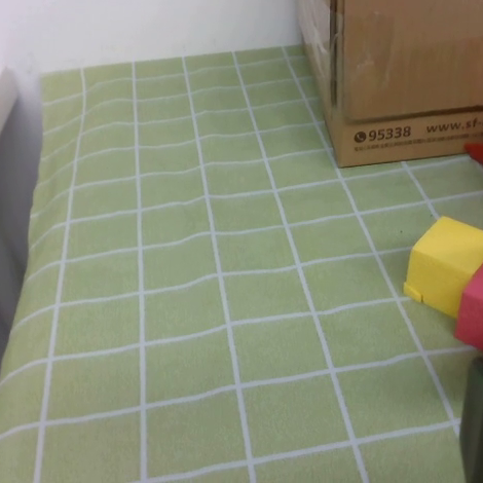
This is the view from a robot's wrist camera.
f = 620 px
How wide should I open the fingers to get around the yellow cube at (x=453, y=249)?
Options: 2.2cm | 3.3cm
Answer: 3.3cm
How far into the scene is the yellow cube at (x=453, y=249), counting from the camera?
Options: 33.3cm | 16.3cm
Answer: 33.3cm
